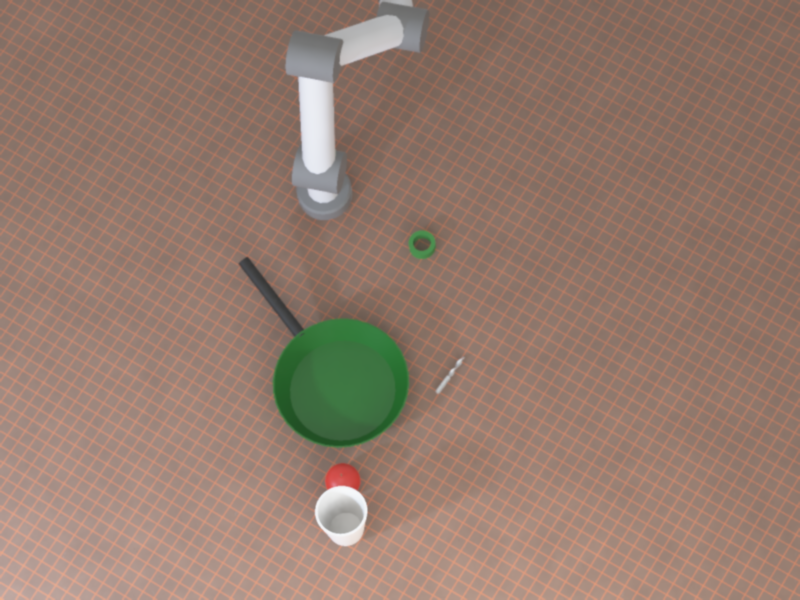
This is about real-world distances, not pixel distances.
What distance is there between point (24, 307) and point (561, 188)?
988mm

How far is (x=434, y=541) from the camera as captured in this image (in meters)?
5.087

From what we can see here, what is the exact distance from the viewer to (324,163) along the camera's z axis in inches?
203.21

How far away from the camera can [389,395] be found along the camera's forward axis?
518.3 centimetres

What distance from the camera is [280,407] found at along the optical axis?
202.70 inches

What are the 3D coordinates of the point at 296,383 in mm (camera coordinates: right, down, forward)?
(-183, 147, 5202)

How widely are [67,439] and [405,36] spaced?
3.039ft

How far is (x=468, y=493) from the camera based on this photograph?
16.778 ft

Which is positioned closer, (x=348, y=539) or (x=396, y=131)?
(x=348, y=539)

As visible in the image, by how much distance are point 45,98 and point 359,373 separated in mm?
803

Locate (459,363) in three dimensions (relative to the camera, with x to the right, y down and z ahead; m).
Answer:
(0.105, 0.112, 5.194)

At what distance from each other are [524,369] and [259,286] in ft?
1.608

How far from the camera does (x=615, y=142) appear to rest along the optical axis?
17.502ft

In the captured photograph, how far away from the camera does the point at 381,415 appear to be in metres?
5.171

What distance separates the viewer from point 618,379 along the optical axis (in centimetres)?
517.2

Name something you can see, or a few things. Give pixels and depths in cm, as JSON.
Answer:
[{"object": "pan", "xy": [335, 376], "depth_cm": 520.2}]

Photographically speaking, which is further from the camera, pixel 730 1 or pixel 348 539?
pixel 730 1
